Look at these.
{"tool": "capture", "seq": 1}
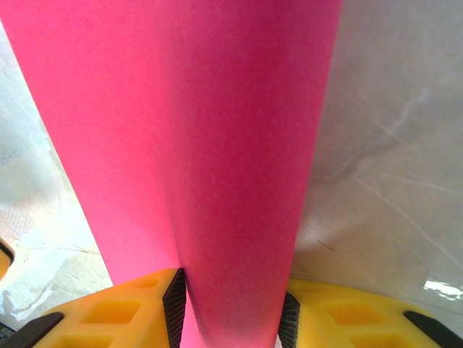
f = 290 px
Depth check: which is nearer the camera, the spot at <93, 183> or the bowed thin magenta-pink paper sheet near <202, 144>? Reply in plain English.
Pretty sure it's the bowed thin magenta-pink paper sheet near <202, 144>.
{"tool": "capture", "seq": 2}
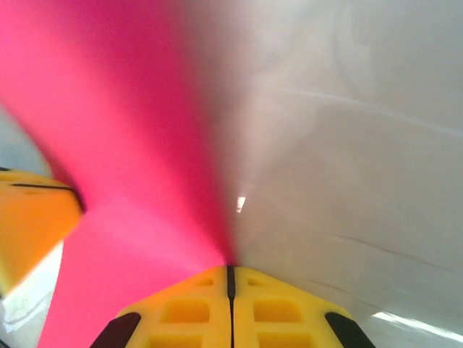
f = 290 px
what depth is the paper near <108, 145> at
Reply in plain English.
3.9 inches or so.
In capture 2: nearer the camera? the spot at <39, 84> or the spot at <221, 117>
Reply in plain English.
The spot at <221, 117>.
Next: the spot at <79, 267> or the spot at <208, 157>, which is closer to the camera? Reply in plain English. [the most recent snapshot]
The spot at <208, 157>, it seems.
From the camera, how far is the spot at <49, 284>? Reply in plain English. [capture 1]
The spot at <49, 284> sits about 6.8 inches away.
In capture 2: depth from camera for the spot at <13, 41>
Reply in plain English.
Close to 4.0 inches.
